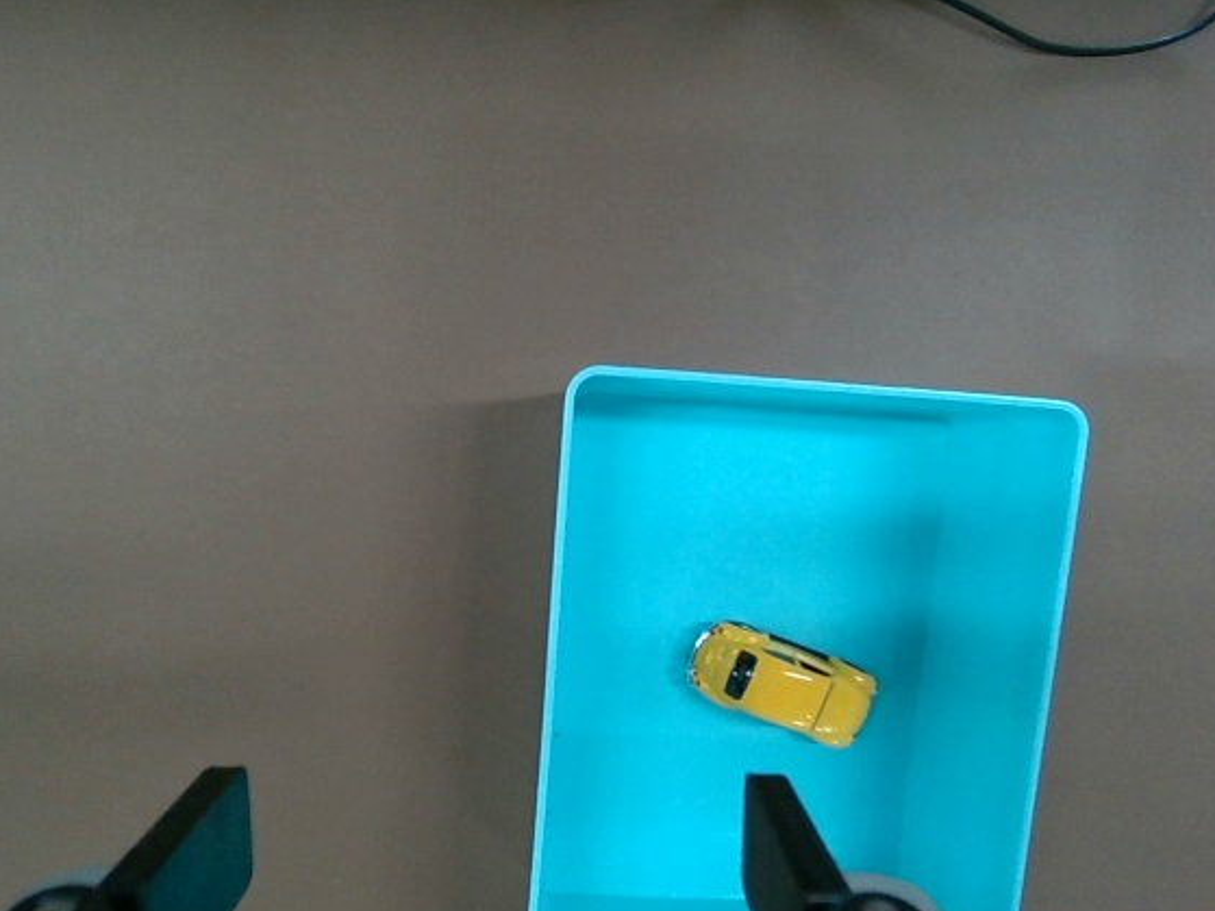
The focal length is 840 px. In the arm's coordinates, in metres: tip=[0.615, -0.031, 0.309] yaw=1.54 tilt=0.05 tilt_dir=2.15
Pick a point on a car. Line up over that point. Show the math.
Car: at (783, 683)
Where the gripper would land: (511, 544)
Error right in the picture: about 0.149 m
Error up in the picture: about -0.077 m
Picture right, in the arm's axes = (cos(yaw), sin(yaw)) = (cos(1.54), sin(1.54)) = (0.031, 1.000)
Picture up, in the arm's axes = (-sin(yaw), cos(yaw)) = (-1.000, 0.031)
Move = error right * picture right + error up * picture up = 0.149 * (0.031, 1.000) + (-0.077) * (-1.000, 0.031) = (0.082, 0.147) m
Goal = tip + move = (0.615, -0.031) + (0.082, 0.147) = (0.697, 0.116) m
Length of the move = sqrt(0.082^2 + 0.147^2) = 0.168 m
Lined up before moving (within 0.02 m)? 0.168 >= 0.02, so no
